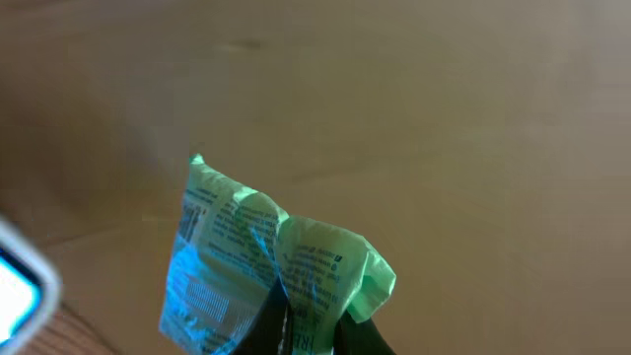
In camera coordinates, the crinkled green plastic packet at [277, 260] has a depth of 8.3 centimetres.
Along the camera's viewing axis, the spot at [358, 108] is 21.5 centimetres out.
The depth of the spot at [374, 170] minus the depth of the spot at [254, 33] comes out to 5.8 centimetres.
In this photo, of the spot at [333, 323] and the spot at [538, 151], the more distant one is the spot at [538, 151].
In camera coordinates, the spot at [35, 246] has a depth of 25.1 centimetres.
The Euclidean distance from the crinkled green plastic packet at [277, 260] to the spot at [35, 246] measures 27.2 centimetres.
